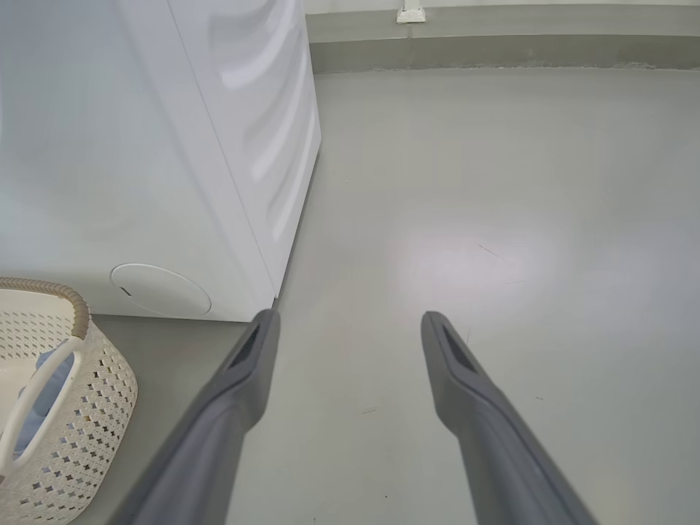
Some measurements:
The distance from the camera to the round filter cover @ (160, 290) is 37.3 centimetres.
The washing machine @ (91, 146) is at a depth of 23.4 centimetres.
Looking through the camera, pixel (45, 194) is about 27.3 centimetres away.
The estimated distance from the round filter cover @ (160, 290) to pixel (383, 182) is 37.7 centimetres.
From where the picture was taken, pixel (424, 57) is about 82.3 centimetres away.
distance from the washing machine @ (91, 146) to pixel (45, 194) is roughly 8.3 centimetres
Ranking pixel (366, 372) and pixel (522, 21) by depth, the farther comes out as pixel (522, 21).
